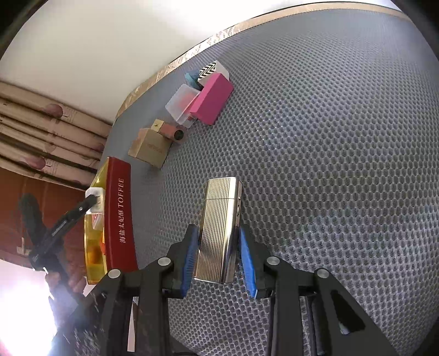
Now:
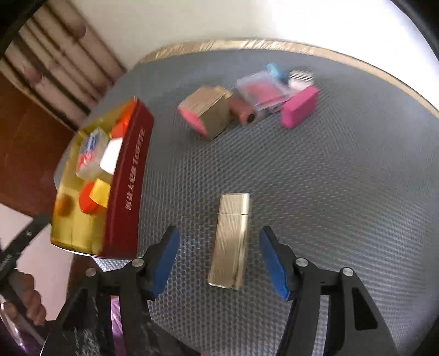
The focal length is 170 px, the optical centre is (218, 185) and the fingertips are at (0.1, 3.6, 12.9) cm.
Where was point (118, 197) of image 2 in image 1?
[111, 236]
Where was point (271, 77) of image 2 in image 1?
[190, 83]
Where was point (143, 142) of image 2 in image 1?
[124, 188]
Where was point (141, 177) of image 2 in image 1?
[129, 216]
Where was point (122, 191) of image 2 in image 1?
[114, 230]
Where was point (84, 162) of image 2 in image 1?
[95, 218]
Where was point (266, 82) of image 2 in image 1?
[185, 92]
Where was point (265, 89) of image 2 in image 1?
[184, 101]
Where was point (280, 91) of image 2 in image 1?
[195, 94]
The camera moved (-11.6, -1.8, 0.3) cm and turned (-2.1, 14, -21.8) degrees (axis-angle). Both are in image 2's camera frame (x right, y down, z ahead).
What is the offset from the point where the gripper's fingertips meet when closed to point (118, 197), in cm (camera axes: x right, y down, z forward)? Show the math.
Same point in image 1: (111, 236)
Lens distortion: too large to triangulate
Depth ≈ 16.6 cm
Right of the camera ≈ -11.2 cm
Down from the camera ≈ 1.3 cm
From the fingertips = (right, down, depth) - fingertips = (-11.2, 1.3, 16.6) - (0.1, 3.6, 12.9) = (-11.3, -2.3, 3.7) cm
Is that point where the fingertips would close? no
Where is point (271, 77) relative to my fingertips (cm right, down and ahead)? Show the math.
Same point in image 1: (190, 83)
Lens distortion: too large to triangulate
Depth ≈ 21.1 cm
Right of the camera ≈ 8.1 cm
Down from the camera ≈ -16.6 cm
From the fingertips = (right, down, depth) - fingertips = (8.1, -16.6, 21.1) - (0.1, 3.6, 12.9) = (8.0, -20.2, 8.2) cm
Is that point where the fingertips would close? no
